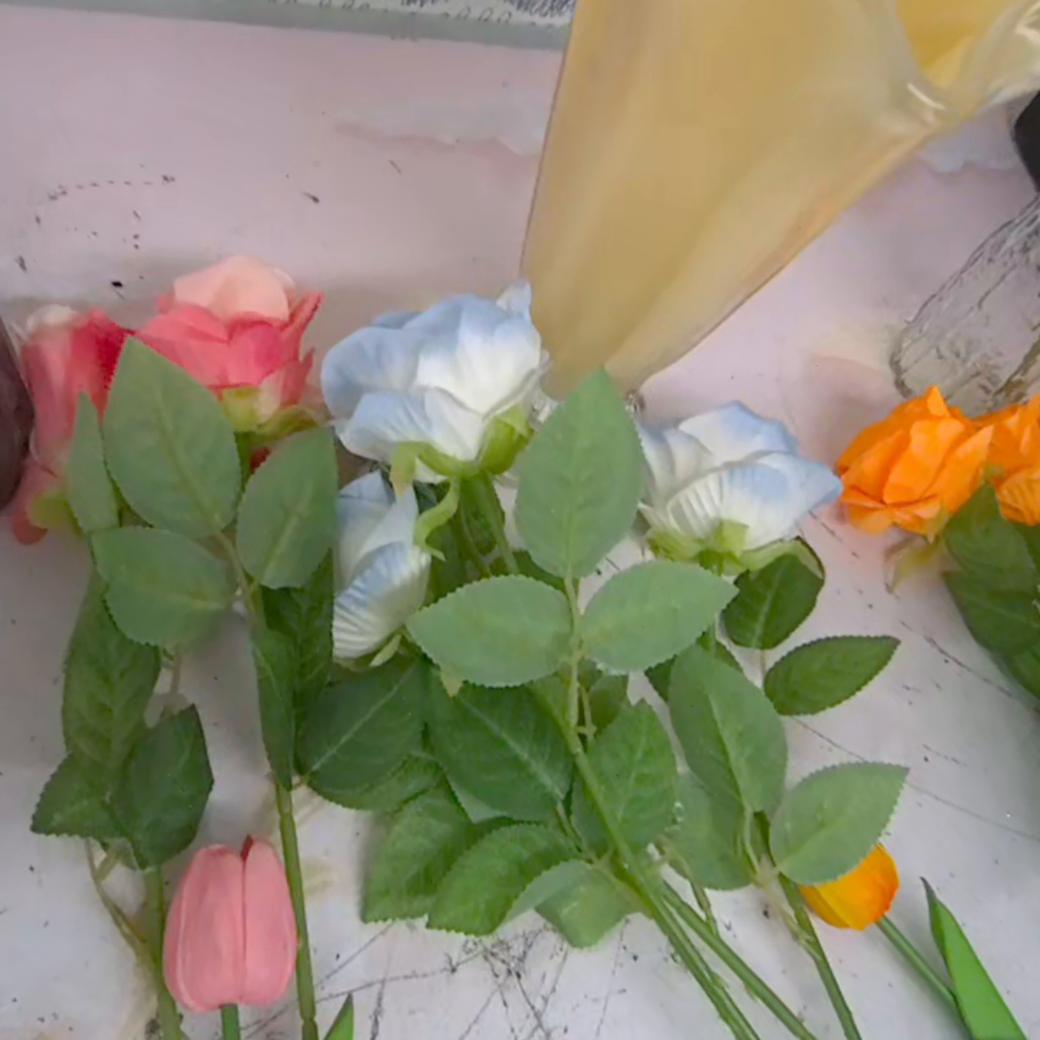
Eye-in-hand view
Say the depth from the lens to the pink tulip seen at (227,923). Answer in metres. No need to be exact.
0.27 metres
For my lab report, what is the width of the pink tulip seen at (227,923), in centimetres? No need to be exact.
3 centimetres
